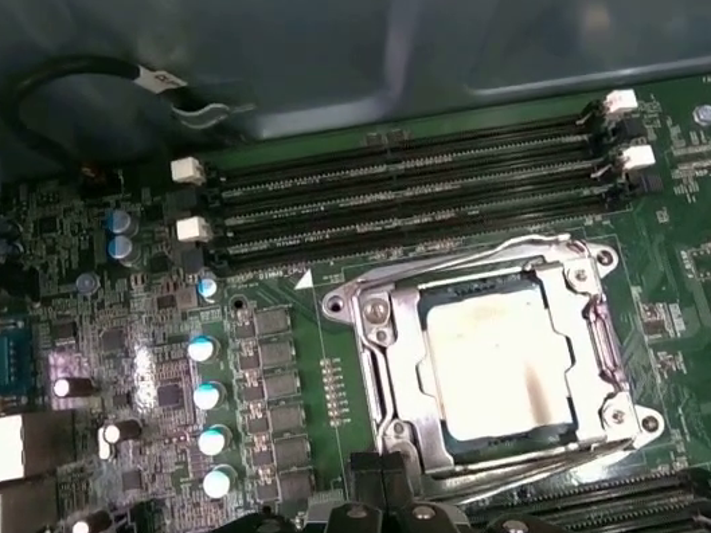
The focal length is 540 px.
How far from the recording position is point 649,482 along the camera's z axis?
16.8 cm

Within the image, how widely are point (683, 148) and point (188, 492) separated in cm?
20.9

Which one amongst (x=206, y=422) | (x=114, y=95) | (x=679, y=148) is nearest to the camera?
(x=114, y=95)

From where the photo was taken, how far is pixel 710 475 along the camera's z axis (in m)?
0.16

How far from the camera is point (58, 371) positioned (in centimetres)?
17.3

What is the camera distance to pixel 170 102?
160mm

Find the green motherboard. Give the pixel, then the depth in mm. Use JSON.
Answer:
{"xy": [270, 380], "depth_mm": 168}

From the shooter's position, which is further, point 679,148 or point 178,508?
point 679,148

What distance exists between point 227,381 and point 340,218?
66 millimetres

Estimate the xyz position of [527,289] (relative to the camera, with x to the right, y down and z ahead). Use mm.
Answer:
(56, 7, 175)

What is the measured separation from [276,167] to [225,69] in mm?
41

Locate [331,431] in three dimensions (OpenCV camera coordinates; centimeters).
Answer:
(-0.8, 5.3, 17.1)

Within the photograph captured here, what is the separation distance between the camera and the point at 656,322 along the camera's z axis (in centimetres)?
18.1

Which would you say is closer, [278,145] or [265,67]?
[265,67]

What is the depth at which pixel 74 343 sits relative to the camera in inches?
6.89

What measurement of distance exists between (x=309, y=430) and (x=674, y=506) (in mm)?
116

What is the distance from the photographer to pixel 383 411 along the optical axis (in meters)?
0.17

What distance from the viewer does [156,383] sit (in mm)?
173
